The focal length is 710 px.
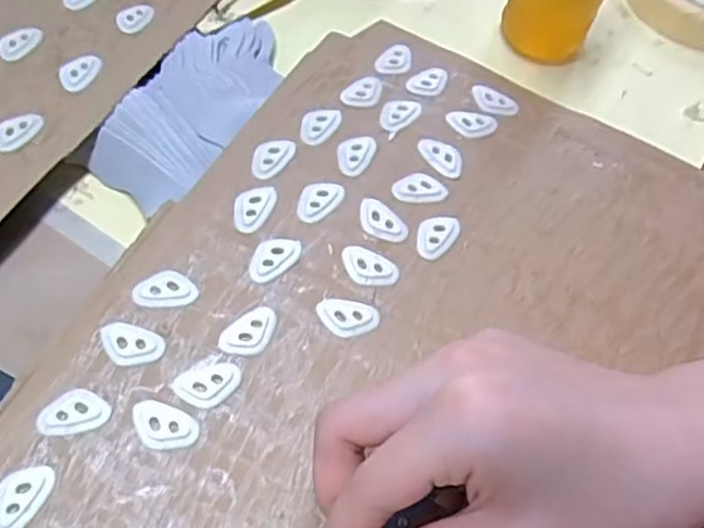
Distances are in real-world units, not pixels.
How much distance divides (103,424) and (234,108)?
17.2 centimetres

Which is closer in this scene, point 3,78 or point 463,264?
point 463,264

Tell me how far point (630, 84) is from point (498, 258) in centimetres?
17.6

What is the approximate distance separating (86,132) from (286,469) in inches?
7.61

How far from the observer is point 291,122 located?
34.7 cm

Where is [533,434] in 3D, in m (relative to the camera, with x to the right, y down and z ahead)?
(0.051, 0.048, 0.201)

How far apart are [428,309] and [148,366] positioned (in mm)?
117

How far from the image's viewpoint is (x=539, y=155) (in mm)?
357

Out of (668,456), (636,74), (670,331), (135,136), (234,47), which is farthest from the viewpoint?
(636,74)

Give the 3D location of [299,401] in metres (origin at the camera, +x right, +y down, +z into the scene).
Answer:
(-0.020, 0.053, 0.274)

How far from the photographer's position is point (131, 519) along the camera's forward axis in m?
0.246

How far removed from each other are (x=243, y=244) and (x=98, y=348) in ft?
0.242

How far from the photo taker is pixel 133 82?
1.200 feet

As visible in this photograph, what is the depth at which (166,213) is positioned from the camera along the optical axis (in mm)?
309

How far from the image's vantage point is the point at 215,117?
1.165 ft

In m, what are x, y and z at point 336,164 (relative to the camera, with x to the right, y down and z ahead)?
(-0.008, -0.047, 0.335)

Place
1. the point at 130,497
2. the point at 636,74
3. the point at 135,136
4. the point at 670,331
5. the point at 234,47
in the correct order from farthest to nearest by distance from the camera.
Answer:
1. the point at 636,74
2. the point at 234,47
3. the point at 135,136
4. the point at 670,331
5. the point at 130,497

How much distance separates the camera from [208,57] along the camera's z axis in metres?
0.381

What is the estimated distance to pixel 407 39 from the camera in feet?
1.273

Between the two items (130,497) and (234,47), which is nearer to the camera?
(130,497)

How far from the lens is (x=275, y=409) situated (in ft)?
0.893

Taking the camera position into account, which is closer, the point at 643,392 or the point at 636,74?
the point at 643,392

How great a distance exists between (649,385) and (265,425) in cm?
13.6
